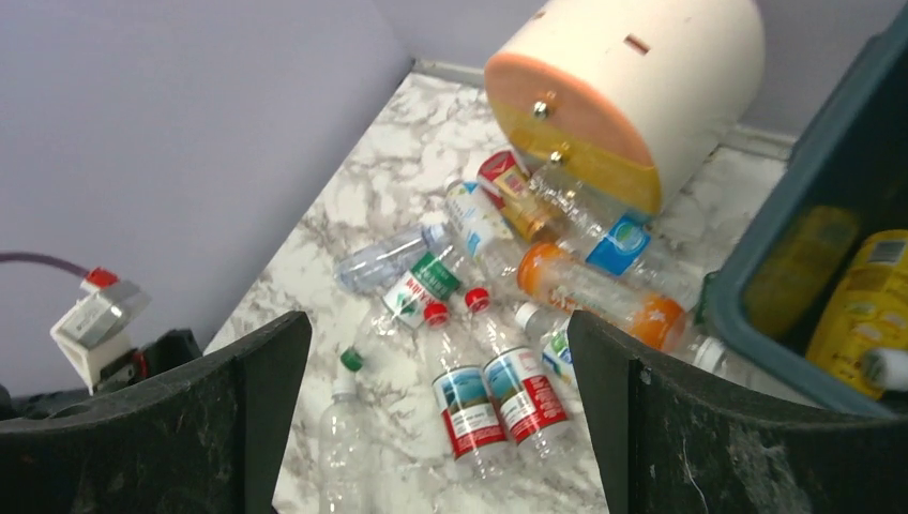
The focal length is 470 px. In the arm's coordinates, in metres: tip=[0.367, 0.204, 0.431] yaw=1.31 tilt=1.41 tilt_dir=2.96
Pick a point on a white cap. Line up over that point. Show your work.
White cap: at (883, 363)
Where the gripper would land: (613, 458)
Gap right in the image ≈ 0.216 m
Gap up in the image ≈ 0.042 m
Image right, in the arm's axes = (cos(yaw), sin(yaw)) = (cos(1.31), sin(1.31)) = (0.258, 0.966)
Image up, in the arm's axes = (-sin(yaw), cos(yaw)) = (-0.966, 0.258)
Move = gap right · image right + gap up · image up = 0.216 · (0.258, 0.966) + 0.042 · (-0.966, 0.258) = (0.015, 0.219) m
Goal = tip + move = (0.367, 0.204) + (0.015, 0.219) = (0.382, 0.423) m
Length of the move = √(0.015² + 0.219²) = 0.220 m
Lined up to begin with (within 0.02 m)? 0.220 ≥ 0.02, so no
